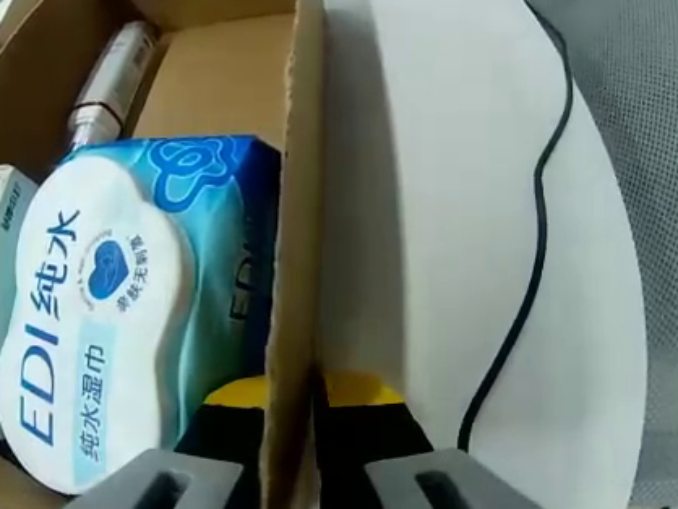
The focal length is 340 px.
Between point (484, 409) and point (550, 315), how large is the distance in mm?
48

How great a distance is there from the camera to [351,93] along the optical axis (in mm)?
163

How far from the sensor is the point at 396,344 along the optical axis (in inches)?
4.97

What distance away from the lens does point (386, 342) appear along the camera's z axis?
127mm

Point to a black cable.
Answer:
[540,234]

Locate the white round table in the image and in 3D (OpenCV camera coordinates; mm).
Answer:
(441, 149), at (49, -48, 151)

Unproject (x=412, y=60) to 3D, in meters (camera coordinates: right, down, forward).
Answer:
(0.045, -0.108, 0.170)

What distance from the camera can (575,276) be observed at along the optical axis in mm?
131

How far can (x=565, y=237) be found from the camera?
13.6 centimetres

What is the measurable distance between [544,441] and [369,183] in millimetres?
139

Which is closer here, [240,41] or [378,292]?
[378,292]

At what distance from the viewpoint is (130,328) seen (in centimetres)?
7.1

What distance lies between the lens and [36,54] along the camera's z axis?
0.10 meters

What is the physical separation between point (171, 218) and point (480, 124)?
15.0 cm

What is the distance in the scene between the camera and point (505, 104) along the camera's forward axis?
160 mm

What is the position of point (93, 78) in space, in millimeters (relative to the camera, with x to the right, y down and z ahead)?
(-140, -100, 141)

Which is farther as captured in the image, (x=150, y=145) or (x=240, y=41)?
(x=240, y=41)

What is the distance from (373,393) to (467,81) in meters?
0.17

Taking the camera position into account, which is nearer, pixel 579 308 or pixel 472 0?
pixel 579 308

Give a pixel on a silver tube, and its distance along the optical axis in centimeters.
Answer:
[106,86], 14.0 centimeters
